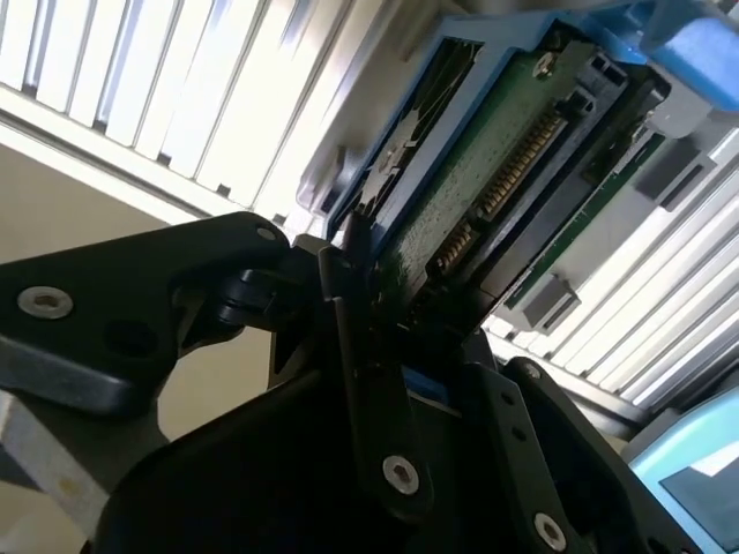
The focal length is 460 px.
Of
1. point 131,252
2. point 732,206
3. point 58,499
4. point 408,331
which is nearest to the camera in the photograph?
point 58,499

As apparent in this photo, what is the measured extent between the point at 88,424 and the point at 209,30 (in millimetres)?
253

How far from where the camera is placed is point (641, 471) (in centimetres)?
37.6

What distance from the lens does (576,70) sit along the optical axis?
0.090 m

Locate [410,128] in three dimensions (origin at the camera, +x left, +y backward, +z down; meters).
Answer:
(-0.015, -0.162, -0.052)

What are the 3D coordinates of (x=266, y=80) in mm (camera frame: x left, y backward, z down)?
(59, -267, -114)

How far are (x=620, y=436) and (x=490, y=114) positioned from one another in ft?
1.336

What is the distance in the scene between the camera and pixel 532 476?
78 mm

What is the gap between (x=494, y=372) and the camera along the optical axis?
11.0cm

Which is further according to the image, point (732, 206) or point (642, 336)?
point (642, 336)

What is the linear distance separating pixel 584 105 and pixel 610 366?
13.35 inches

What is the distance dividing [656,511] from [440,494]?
45mm

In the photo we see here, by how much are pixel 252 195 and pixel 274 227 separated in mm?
198

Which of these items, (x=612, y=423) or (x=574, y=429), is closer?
(x=574, y=429)

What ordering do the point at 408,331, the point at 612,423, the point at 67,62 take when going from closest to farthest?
the point at 408,331 → the point at 67,62 → the point at 612,423

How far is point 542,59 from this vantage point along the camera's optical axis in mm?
101

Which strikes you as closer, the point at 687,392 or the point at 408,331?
the point at 408,331

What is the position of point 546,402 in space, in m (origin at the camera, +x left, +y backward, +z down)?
(-0.042, -0.107, 0.030)

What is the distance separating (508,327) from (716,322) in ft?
0.525

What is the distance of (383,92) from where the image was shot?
10.32 inches

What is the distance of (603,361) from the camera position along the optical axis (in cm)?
36.7

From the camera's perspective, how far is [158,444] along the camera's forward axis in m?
0.066

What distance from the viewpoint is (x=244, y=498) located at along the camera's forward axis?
0.062m
